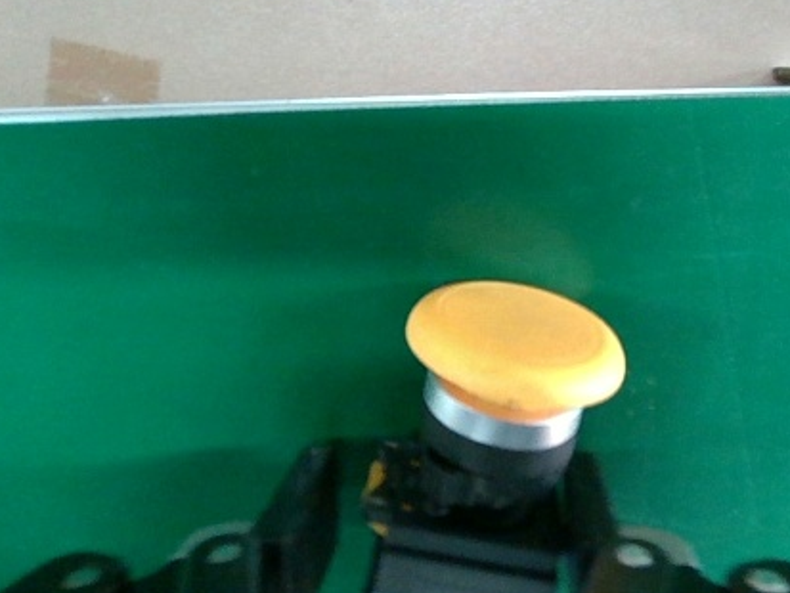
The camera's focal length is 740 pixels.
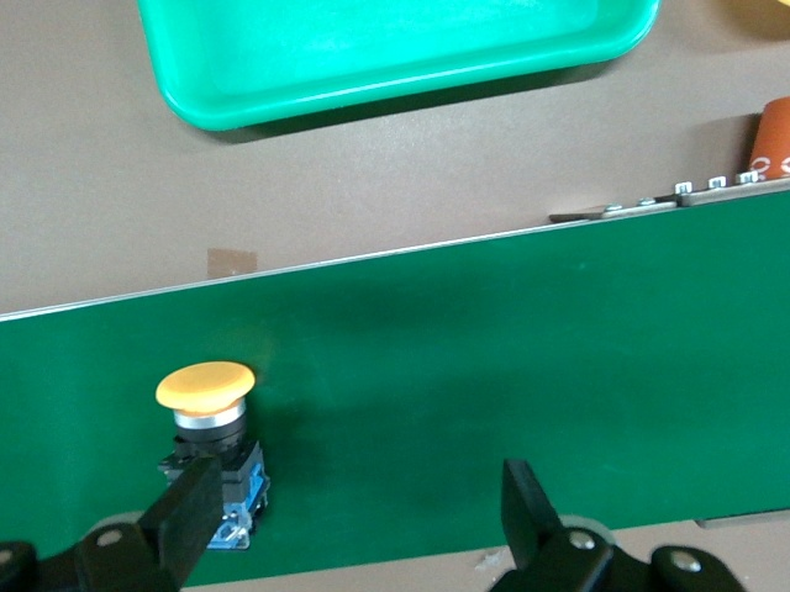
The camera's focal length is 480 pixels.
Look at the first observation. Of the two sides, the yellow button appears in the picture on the right.
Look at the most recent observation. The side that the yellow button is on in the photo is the left.
